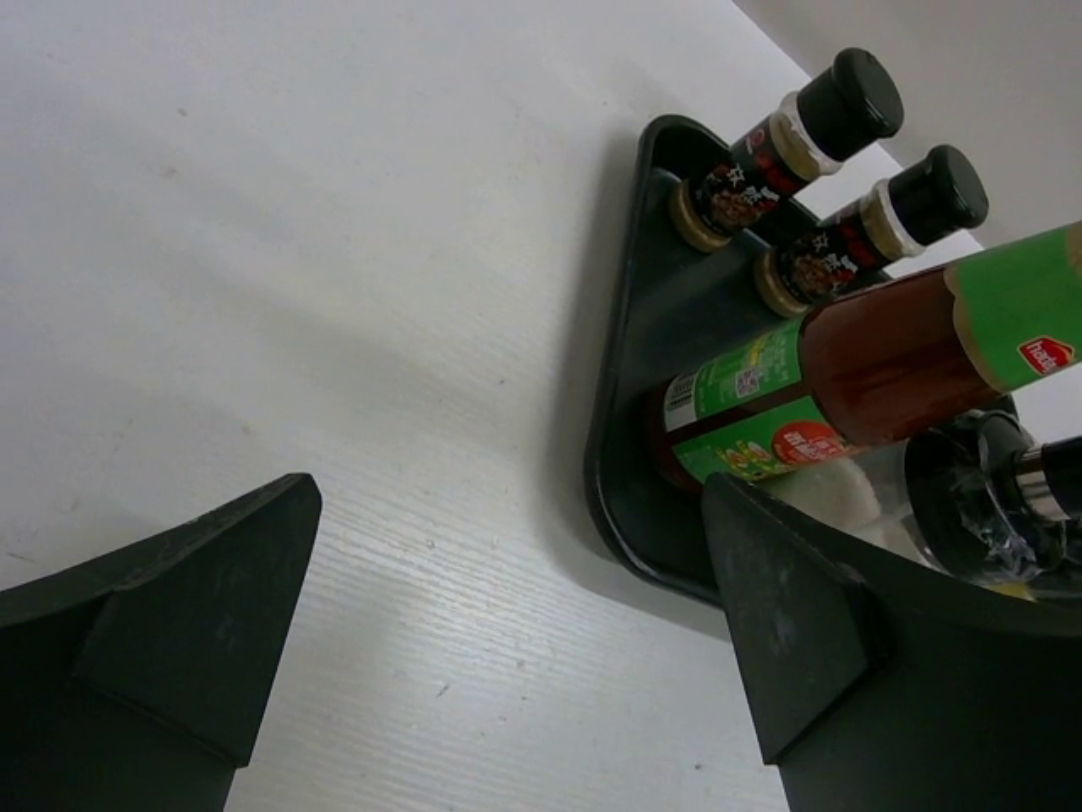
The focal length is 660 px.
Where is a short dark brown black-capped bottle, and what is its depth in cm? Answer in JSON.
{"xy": [847, 109], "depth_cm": 26.5}
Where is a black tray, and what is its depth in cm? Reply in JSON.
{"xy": [685, 305], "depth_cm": 32.5}
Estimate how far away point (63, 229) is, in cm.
18.5
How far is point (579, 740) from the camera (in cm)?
22.3
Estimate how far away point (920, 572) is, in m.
0.09
